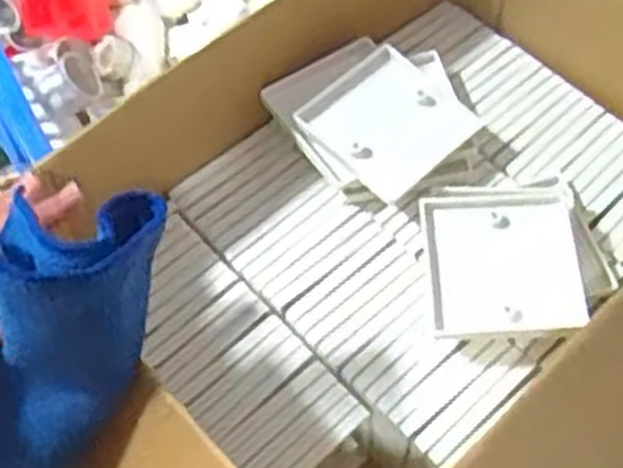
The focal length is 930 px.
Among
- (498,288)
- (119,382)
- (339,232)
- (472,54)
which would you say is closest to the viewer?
(119,382)

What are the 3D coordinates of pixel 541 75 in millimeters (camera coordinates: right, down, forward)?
(157, -107, 622)

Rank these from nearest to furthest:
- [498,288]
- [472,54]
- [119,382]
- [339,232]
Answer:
[119,382] < [498,288] < [339,232] < [472,54]

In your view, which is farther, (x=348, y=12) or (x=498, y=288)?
(x=348, y=12)

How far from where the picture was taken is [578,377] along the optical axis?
1.396ft

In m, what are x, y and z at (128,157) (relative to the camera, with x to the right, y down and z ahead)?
(-0.104, -0.043, 0.530)

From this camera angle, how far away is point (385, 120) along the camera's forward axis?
56.7 centimetres

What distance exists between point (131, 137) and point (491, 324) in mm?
226

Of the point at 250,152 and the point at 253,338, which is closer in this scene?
the point at 253,338

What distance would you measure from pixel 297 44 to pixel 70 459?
281 mm

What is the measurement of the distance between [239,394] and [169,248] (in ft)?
0.340

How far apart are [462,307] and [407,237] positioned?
0.250 feet

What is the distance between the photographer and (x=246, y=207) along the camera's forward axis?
0.582 meters

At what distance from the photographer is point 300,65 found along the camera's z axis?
59.4cm

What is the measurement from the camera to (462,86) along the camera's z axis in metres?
0.615

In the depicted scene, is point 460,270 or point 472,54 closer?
point 460,270

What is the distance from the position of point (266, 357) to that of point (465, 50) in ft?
0.844

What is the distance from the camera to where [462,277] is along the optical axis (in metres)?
0.511

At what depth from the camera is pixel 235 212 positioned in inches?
22.78

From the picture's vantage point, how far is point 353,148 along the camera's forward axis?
1.825 ft

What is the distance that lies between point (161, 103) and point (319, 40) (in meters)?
0.121

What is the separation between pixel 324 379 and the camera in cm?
52.2

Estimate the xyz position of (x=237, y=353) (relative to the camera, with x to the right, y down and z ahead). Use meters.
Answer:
(-0.042, 0.068, 0.531)
